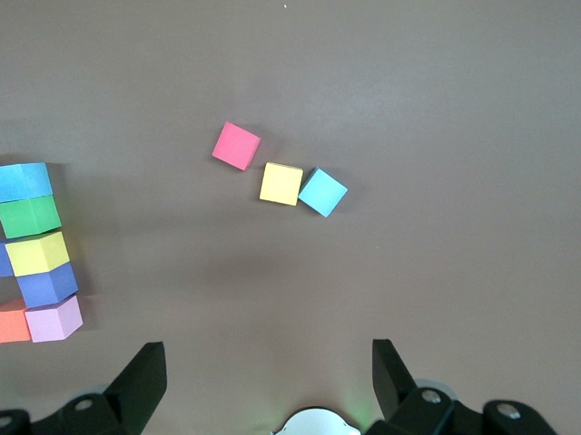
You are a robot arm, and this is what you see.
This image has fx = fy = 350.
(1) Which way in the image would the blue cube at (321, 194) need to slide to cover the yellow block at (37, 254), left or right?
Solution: left
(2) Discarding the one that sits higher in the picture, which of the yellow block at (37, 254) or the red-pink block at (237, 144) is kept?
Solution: the yellow block
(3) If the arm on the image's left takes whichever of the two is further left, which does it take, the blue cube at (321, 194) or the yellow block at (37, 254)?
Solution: the yellow block
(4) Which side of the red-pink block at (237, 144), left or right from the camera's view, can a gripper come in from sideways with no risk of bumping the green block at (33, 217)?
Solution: right
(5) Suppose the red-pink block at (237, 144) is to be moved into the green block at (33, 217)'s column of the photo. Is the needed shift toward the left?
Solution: yes
